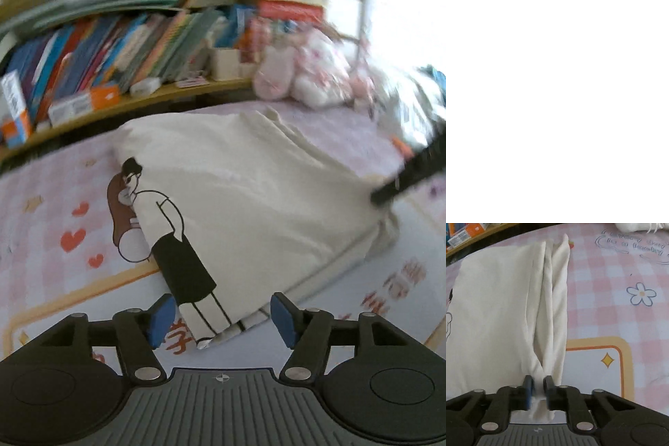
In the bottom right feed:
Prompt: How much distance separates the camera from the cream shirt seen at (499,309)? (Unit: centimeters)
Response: 21.5 centimeters

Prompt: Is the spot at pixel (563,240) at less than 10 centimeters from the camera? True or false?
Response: false

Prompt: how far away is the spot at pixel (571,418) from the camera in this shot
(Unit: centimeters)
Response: 6.3 centimeters

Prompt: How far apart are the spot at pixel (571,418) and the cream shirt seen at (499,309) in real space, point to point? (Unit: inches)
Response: 7.5 inches

